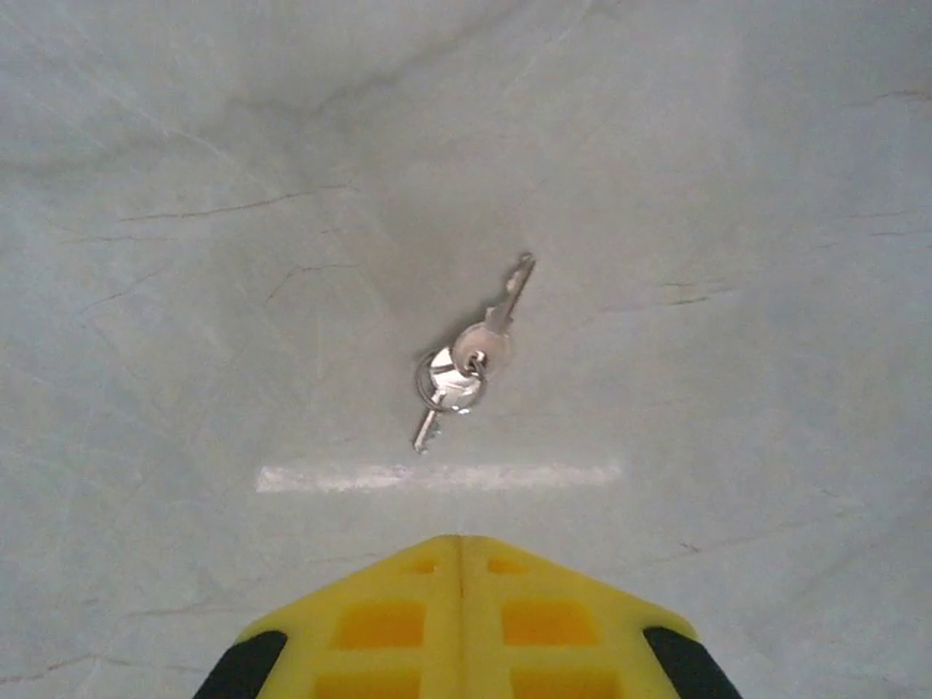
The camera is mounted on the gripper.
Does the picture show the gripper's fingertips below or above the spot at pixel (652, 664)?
above
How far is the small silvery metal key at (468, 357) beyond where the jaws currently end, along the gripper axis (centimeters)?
4.9cm
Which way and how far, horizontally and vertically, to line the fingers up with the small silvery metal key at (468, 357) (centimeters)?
right 0.2cm and up 1.4cm
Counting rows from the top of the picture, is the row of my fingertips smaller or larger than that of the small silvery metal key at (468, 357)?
larger
